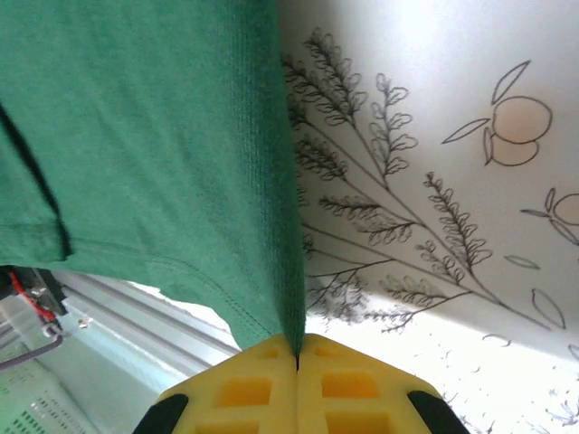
How far from the camera would you say the t-shirt @ x=145, y=136 is? In cm, please. Return JSON.
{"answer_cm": 13}
Under 20 cm from the camera, the spot at pixel x=319, y=218? Return JSON.
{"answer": true}
Estimate the real-world distance between the t-shirt @ x=145, y=136 and the spot at pixel x=87, y=106. In cm, please. Return JSON.
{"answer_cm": 4}
Depth of the spot at pixel x=185, y=40 from the viewer? In cm, please. Return JSON.
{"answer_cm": 9}
How far are the spot at pixel x=185, y=40 and the spot at pixel x=548, y=136 from each other? In cm, please. Return JSON.
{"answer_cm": 9}
Depth comparison between the spot at pixel x=87, y=106 and the spot at pixel x=548, y=136: which is farther? Return JSON.
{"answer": "spot at pixel x=87, y=106"}
How much distance separates the camera from the spot at pixel x=312, y=42? In cm, please. Return JSON.
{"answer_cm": 8}
